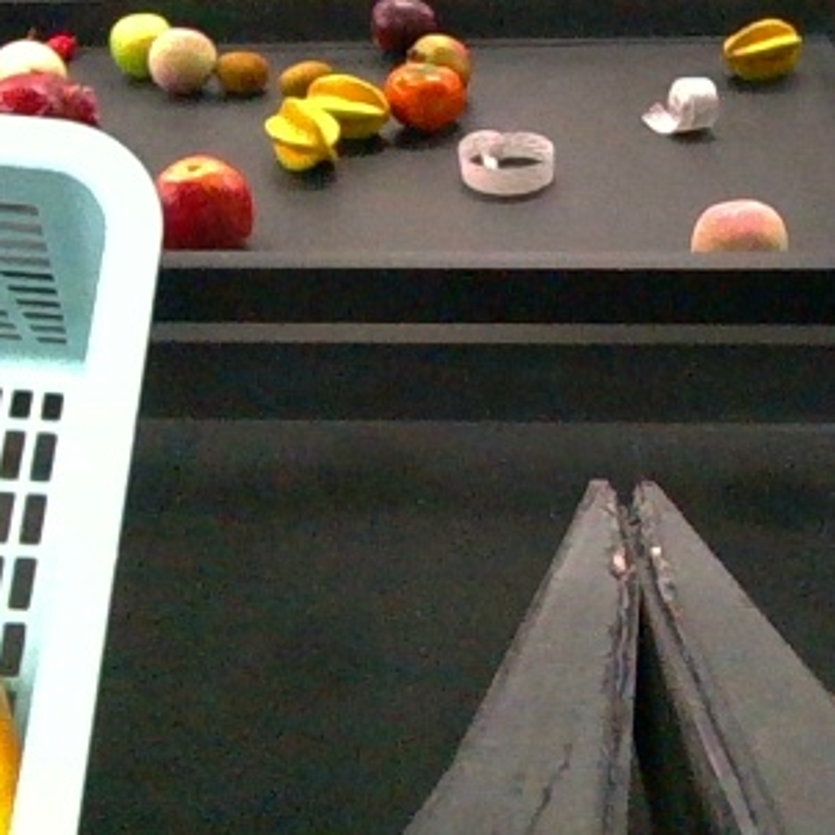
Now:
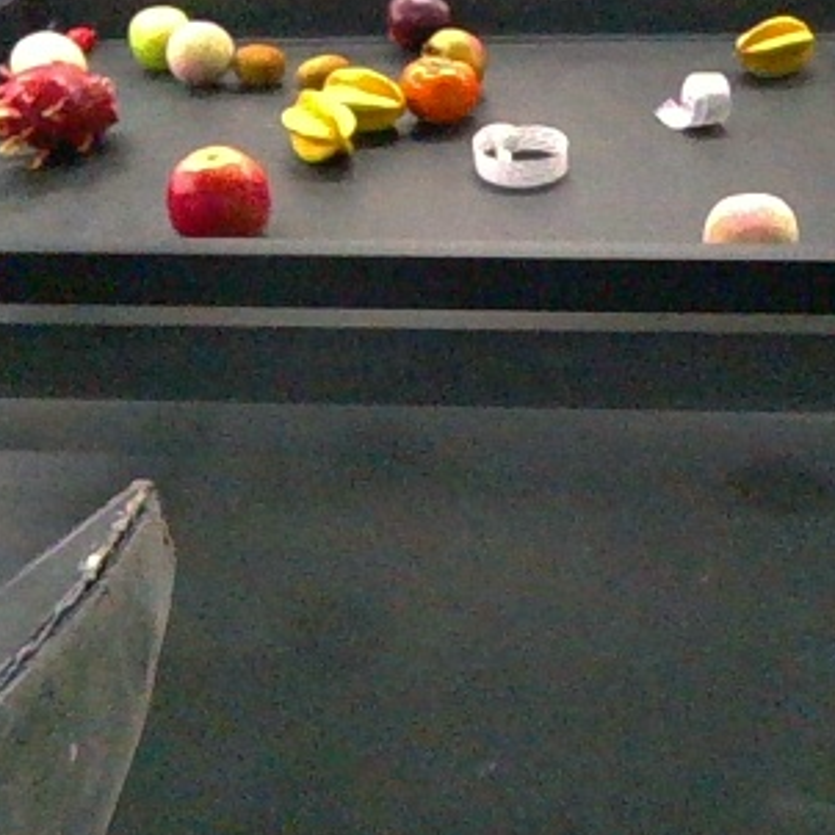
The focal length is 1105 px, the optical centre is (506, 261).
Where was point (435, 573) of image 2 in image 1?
[421, 594]
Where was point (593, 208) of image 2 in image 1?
[580, 216]
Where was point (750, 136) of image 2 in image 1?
[738, 141]
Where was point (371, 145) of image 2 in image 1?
[356, 152]
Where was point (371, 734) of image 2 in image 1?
[357, 761]
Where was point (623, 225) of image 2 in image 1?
[610, 232]
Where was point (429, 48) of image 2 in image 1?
[414, 54]
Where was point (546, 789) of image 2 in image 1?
hidden
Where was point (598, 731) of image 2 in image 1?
hidden
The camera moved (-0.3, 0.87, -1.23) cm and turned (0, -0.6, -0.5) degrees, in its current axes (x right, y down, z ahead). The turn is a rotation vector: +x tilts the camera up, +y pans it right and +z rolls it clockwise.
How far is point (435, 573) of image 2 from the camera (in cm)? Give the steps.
Match in image 1: (421, 594)
Lens distortion: small
Corrected for the turn = (421, 594) rotated by (0, 0.6, 0.5) degrees = (430, 593)
Shift in y = 593 - 573 = 20 px
Pixels from centre = 593 - 261 = 332 px
Depth = (focal length * move down - pixels from centre * move ahead) / shift = (1105 * 0.87 - 332 * (-1.23)) / 20 = (961.35 - (-408.36)) / 20 = 1369.71 / 20 = 68.5 cm
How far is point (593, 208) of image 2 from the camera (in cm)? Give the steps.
Match in image 1: (580, 216)
Lens distortion: small
Corrected for the turn = (580, 216) rotated by (0, 0.6, 0.5) degrees = (592, 217)
Shift in y = 217 - 208 = 9 px, too small to triangulate
Estimated depth ≈ 108.7 cm
